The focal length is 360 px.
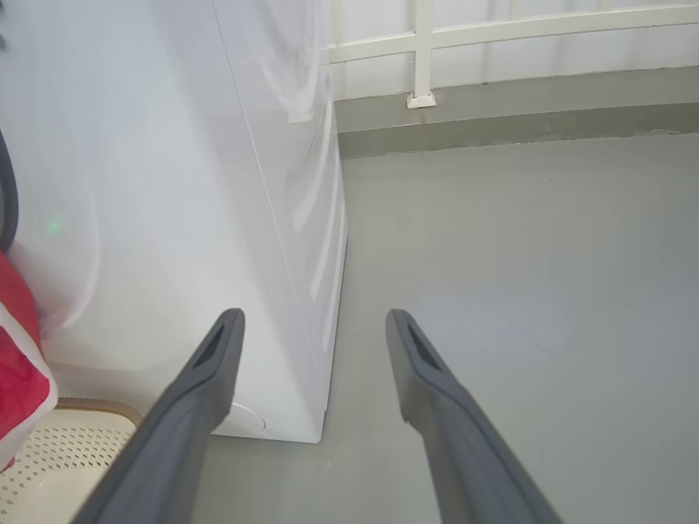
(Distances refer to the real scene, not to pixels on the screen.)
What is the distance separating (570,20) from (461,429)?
1.041 meters

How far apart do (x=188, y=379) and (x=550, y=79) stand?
1.171 m

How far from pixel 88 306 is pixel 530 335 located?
0.507m

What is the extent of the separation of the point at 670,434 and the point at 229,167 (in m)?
0.500

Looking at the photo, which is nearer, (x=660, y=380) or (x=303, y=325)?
(x=303, y=325)

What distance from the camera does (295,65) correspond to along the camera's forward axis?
30.5 cm

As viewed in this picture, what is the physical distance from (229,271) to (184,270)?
0.030 meters

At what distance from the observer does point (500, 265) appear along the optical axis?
0.606m

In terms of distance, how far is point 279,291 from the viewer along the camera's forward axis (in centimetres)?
25.0

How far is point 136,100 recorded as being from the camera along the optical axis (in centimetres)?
14.0

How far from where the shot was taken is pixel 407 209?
0.739 m

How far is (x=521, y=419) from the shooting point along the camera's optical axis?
1.367 ft

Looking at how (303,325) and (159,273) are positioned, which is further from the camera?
(303,325)

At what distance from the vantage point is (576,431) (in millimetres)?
403

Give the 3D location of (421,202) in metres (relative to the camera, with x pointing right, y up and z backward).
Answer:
(0.146, 0.120, -0.754)

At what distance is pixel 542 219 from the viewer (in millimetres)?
686

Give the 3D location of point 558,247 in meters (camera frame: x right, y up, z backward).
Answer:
(0.338, 0.024, -0.625)

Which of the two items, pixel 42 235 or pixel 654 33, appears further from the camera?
pixel 654 33

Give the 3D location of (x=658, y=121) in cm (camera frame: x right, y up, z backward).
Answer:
(69.2, 31.5, -86.3)

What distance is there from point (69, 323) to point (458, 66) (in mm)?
1030

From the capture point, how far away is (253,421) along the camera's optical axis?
1.158ft

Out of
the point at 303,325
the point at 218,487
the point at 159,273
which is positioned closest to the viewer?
the point at 159,273

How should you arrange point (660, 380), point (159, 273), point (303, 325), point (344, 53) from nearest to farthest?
point (159, 273), point (303, 325), point (660, 380), point (344, 53)
